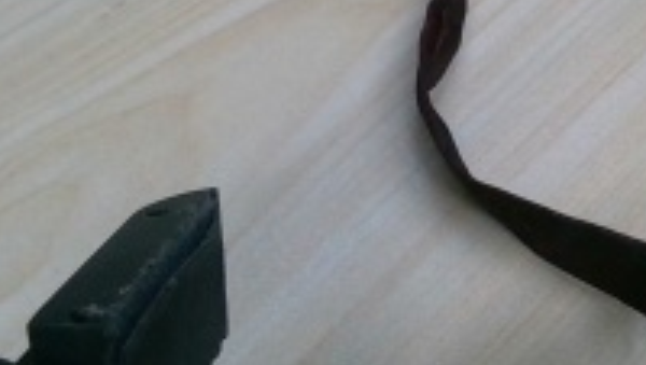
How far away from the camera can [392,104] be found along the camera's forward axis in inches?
6.07

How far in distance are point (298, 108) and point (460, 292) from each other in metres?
0.054

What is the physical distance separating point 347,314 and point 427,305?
1.5cm

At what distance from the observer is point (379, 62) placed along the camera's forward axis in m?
0.160

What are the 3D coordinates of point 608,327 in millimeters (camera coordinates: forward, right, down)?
(127, 54, 28)

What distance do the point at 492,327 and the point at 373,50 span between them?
6.9 cm

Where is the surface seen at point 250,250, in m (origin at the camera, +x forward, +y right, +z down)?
(0.141, -0.014, 0.013)

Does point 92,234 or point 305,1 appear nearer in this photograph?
point 92,234

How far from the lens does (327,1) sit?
17.0cm

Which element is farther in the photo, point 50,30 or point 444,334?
point 50,30

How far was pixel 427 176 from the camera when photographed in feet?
0.477

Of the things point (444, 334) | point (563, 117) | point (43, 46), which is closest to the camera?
point (444, 334)

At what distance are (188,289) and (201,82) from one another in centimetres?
8.5

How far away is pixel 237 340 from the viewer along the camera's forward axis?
0.133 meters

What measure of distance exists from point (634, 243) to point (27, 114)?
5.13 inches

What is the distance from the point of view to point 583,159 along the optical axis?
0.474 ft

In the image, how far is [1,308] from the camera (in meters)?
0.140

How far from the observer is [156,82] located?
0.162 meters

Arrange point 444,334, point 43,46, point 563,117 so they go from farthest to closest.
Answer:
1. point 43,46
2. point 563,117
3. point 444,334

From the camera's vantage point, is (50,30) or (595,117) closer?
(595,117)

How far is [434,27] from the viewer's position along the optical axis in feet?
0.522

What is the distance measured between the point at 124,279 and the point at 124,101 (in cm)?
9.2

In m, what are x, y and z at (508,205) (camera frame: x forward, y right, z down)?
(0.135, 0.037, 0.004)
